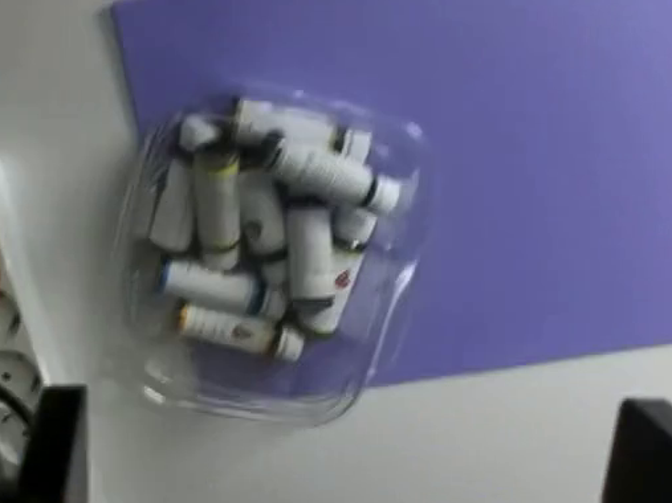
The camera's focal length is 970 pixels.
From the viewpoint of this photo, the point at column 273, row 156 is 0.511 meters away.
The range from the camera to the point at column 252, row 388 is 0.608 meters.
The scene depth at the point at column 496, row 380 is 0.629 meters.
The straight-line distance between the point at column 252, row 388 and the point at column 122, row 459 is 0.102 meters.
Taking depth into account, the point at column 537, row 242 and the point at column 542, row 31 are 0.121 meters apart.
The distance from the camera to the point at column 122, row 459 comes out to 0.621 meters.
